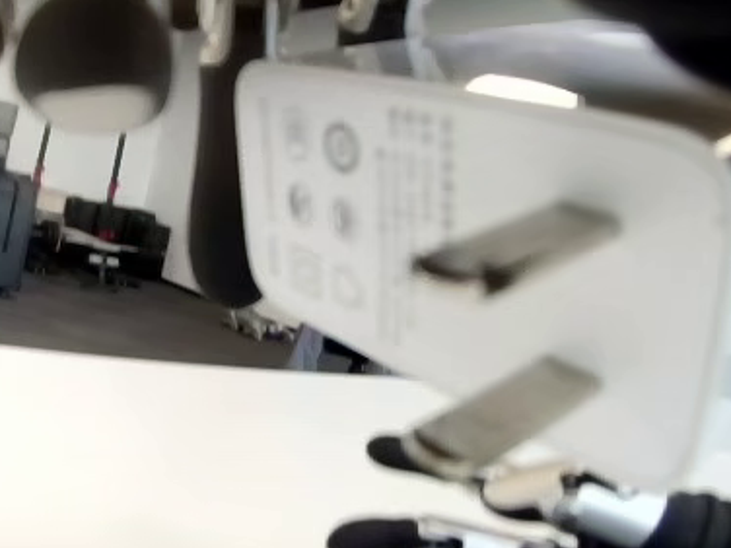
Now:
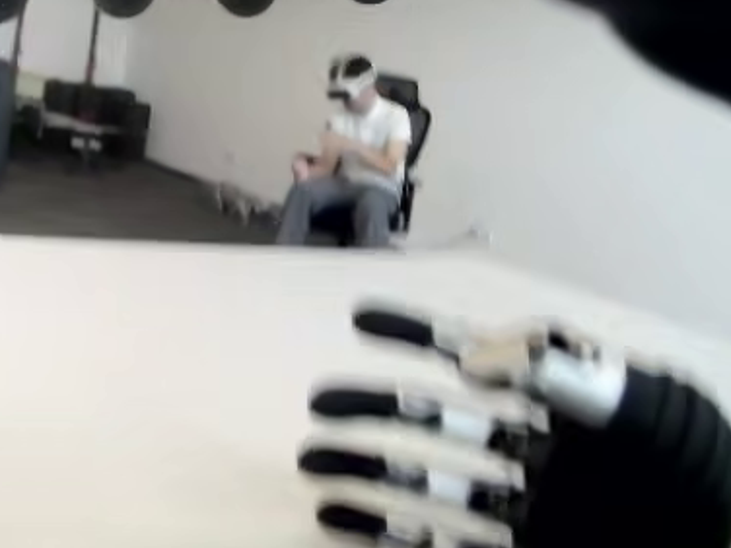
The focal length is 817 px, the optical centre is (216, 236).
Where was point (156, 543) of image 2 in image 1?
out of view
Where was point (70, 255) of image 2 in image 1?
[78, 366]
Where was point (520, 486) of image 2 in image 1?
out of view
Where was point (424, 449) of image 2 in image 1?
out of view
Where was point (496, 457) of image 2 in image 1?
out of view
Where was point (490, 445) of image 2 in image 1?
out of view
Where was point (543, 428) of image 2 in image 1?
out of view
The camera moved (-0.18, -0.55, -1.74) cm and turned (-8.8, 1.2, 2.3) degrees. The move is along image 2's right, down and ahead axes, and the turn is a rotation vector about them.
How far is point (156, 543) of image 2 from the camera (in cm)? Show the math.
Match in image 1: out of view, so can't triangulate
Estimated depth ≈ 24.4 cm
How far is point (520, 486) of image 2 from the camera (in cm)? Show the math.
Match in image 1: out of view, so can't triangulate
Estimated depth ≈ 23.4 cm
